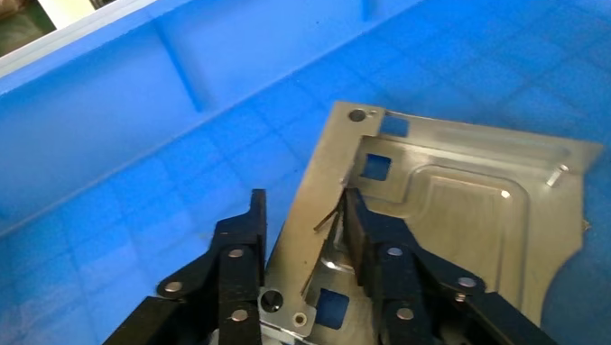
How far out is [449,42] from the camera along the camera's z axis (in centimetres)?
27.2

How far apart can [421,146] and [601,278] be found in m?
0.094

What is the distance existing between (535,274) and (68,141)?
24.1 centimetres

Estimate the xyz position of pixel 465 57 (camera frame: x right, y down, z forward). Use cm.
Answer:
(10.2, -7.4, 26.2)

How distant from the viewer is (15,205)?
21.9 centimetres

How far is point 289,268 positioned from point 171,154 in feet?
0.428

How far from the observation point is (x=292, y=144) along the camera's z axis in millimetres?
237

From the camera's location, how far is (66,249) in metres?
0.213

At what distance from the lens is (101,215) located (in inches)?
8.85

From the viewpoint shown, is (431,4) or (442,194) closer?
(442,194)

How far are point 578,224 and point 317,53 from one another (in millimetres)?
183

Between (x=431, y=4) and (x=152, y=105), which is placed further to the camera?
(x=431, y=4)

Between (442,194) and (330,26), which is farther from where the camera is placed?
(330,26)

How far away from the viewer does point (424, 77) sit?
0.256m

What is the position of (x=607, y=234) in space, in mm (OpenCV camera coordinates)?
(136, 28, 184)

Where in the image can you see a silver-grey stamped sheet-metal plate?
(455, 215)

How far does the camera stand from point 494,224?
7.10 inches

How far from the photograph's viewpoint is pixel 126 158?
24.4 centimetres
